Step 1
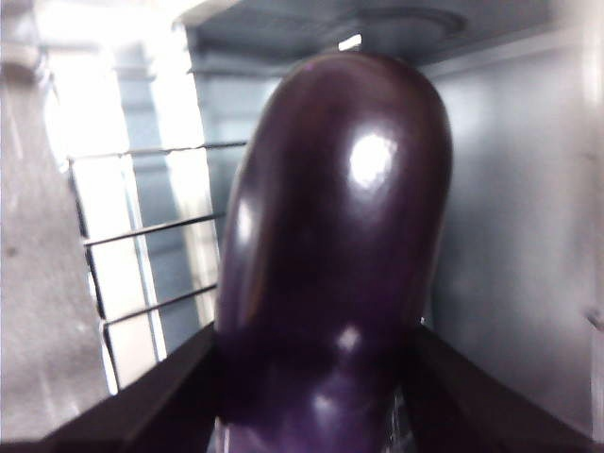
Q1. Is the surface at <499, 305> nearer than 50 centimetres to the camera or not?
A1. yes

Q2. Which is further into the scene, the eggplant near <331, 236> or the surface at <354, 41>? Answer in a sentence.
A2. It's the surface at <354, 41>.

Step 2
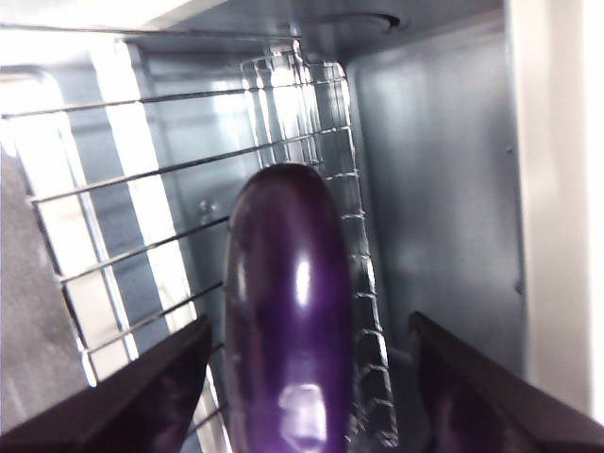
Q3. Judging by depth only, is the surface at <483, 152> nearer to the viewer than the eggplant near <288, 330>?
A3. no

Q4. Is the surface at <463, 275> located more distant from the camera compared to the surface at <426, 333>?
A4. yes

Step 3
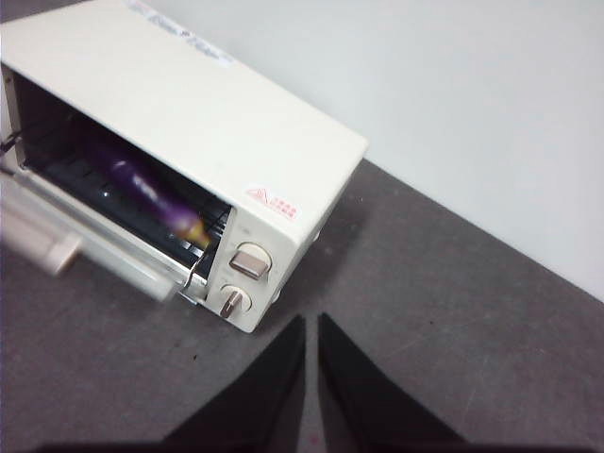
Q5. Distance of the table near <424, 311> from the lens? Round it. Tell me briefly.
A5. 65 centimetres.

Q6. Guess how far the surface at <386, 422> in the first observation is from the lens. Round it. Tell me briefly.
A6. Estimated at 10 centimetres.

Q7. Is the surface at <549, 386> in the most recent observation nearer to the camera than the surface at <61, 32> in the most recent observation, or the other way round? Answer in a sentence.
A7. The closer one is the surface at <61, 32> in the most recent observation.

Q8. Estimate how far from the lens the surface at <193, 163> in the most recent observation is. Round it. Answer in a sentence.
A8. Its depth is about 38 centimetres.

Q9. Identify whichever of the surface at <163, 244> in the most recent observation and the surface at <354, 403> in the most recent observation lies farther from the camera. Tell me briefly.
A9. the surface at <163, 244> in the most recent observation

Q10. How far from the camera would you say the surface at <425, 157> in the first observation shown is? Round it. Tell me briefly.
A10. 9 centimetres or so.

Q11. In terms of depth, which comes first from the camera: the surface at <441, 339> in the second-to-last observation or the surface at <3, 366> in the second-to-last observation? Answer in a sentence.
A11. The surface at <441, 339> in the second-to-last observation is in front.

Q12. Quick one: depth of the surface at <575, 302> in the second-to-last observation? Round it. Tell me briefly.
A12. 9 centimetres or so.

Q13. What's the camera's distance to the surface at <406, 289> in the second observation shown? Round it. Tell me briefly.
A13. 31 centimetres.

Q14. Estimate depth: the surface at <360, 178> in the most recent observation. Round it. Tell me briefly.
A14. Roughly 80 centimetres.

